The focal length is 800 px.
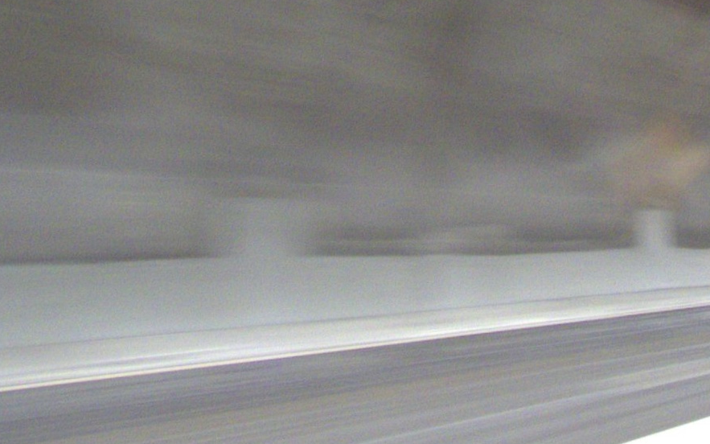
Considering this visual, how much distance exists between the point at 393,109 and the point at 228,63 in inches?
114

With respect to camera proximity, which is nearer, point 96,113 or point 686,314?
point 96,113

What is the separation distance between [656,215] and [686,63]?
3.18m

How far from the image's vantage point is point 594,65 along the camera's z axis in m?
14.5

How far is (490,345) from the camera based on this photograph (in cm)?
959

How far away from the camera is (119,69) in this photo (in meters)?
9.46

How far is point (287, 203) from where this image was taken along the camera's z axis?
11.2 metres

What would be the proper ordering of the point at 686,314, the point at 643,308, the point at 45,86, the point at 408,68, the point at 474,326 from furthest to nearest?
1. the point at 643,308
2. the point at 686,314
3. the point at 408,68
4. the point at 474,326
5. the point at 45,86

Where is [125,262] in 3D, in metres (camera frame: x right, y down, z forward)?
(-2.73, 0.47, 9.65)

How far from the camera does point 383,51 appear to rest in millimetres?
11617

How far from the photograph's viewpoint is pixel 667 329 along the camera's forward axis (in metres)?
11.2

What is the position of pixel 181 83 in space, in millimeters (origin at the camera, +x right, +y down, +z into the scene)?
(-2138, -1658, 9977)

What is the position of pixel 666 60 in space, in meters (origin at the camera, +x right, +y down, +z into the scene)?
(6.18, -3.08, 15.59)

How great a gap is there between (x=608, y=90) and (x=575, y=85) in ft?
3.16

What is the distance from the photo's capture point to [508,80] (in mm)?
13396

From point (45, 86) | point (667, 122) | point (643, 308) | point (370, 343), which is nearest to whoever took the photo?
point (45, 86)

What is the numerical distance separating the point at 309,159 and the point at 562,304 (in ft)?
16.9

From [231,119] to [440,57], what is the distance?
361 cm

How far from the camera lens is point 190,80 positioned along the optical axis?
1006cm

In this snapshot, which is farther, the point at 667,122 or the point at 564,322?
the point at 667,122

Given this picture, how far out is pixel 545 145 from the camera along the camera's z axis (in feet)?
47.7

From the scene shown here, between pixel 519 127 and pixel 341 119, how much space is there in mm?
3906
